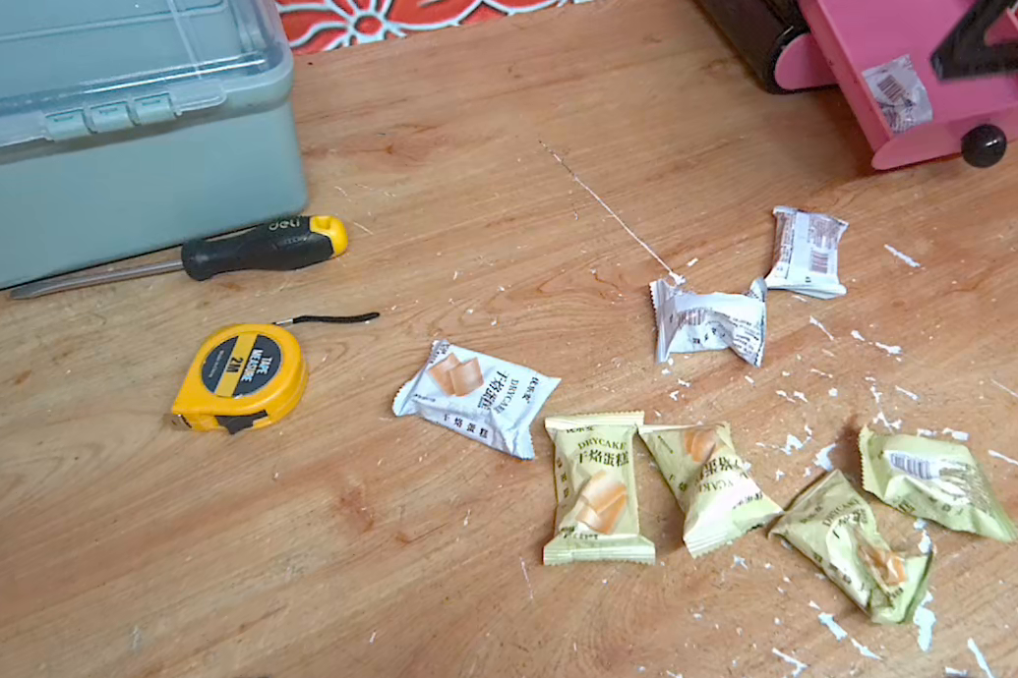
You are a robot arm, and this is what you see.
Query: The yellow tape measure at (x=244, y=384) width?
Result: The width across the yellow tape measure at (x=244, y=384) works out to 6.3 cm.
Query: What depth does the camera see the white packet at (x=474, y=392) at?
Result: The white packet at (x=474, y=392) sits 36.9 cm from the camera.
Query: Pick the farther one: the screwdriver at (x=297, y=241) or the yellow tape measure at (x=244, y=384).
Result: As for the screwdriver at (x=297, y=241) and the yellow tape measure at (x=244, y=384), the farther away is the screwdriver.
